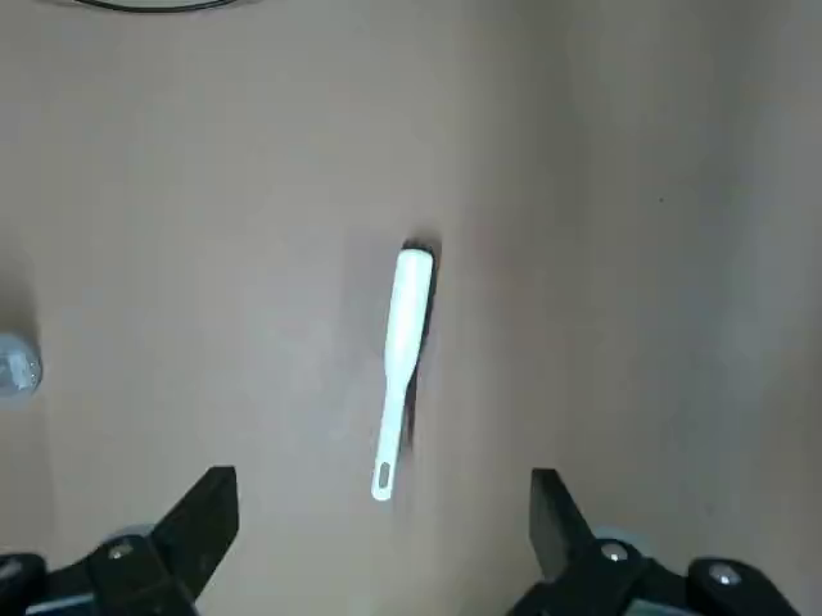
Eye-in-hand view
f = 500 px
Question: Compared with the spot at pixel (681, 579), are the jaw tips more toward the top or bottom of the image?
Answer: Top.

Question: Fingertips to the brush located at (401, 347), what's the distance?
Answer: 40.2 centimeters.

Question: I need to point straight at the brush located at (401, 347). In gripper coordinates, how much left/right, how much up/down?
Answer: Left: 1.2 centimeters; down: 3.6 centimeters.

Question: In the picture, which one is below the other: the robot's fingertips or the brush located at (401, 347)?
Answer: The robot's fingertips.

